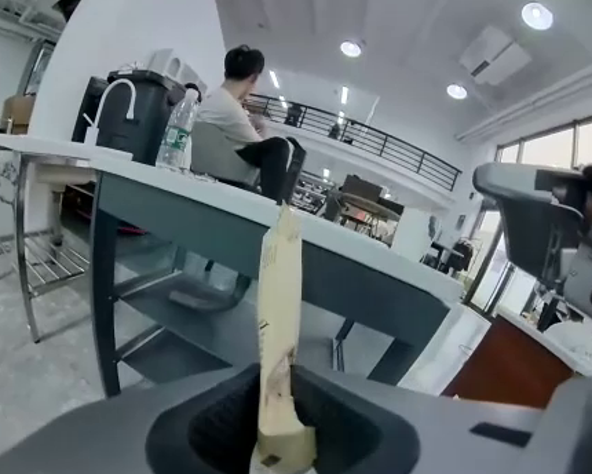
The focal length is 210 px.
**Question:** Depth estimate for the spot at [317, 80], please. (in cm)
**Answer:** about 565.3 cm

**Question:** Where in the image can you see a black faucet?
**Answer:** black faucet not found

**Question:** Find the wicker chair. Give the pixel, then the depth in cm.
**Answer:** not in the image

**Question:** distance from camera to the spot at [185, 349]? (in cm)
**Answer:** about 63.4 cm

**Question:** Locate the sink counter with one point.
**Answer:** [366, 266]

